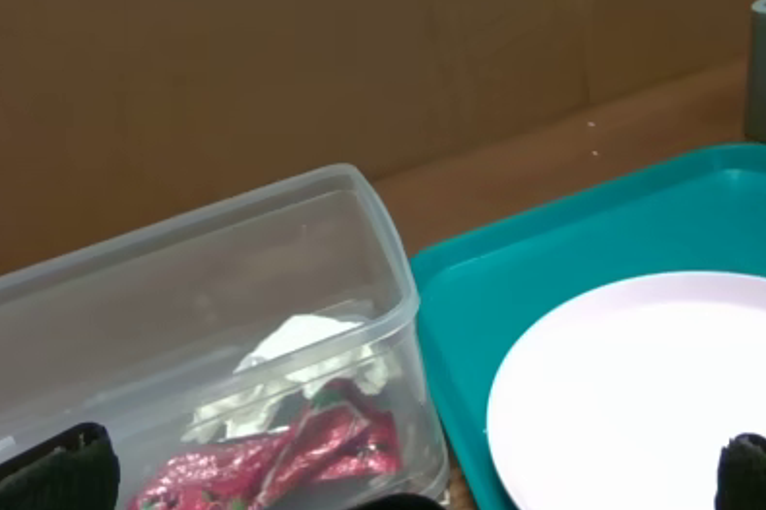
[request] How far is the red foil wrapper from the end effector fingertips?
[reply] about 0.233 m
